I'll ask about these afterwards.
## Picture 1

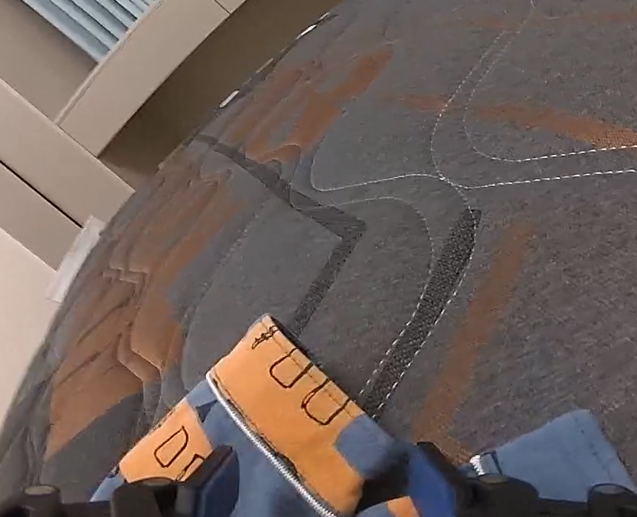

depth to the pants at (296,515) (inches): 6.5
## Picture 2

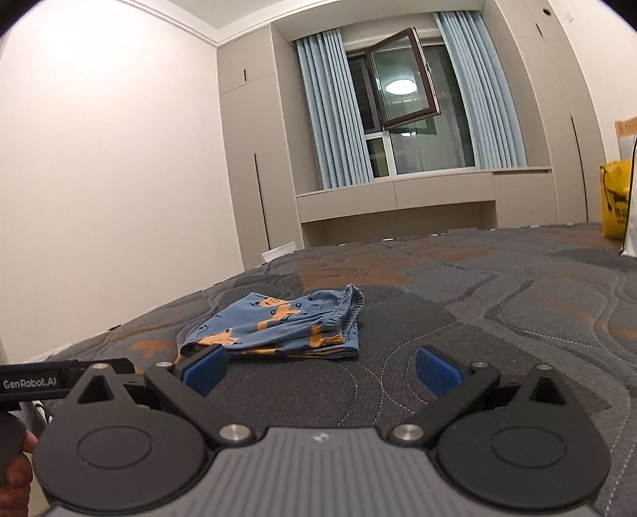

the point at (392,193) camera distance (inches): 71.7
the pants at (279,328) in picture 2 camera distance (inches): 14.0
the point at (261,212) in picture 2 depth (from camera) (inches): 84.1
